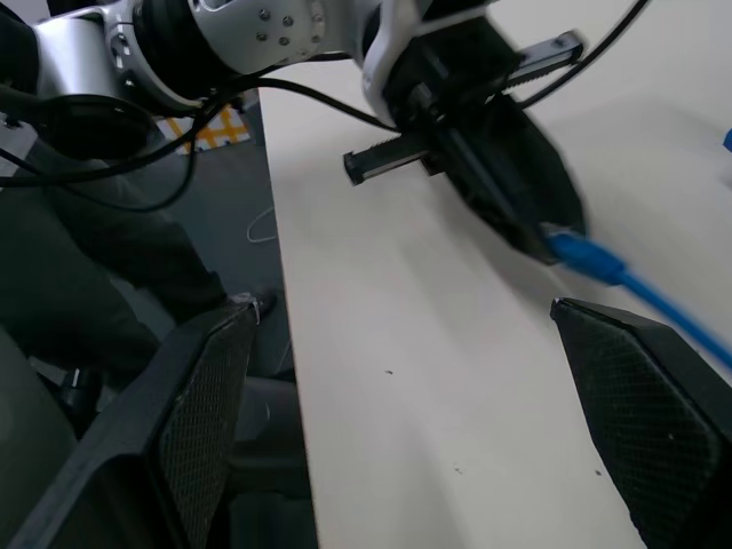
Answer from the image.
Q: Which lies at a shorter distance from the camera: the point at (178, 368) or the point at (442, 426)?
A: point at (178, 368)
Q: Estimate the distance between the camera and the point at (300, 207). I need it in inches. Digits only.
A: 12.7
Q: I'm trying to figure out if the point at (177, 498) or the point at (437, 498) is closer to the camera. Which?
A: point at (177, 498)
